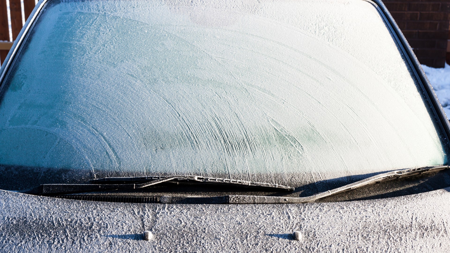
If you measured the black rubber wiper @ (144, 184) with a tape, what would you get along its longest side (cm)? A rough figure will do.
74 cm
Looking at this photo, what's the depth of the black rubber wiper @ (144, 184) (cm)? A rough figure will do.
176 cm
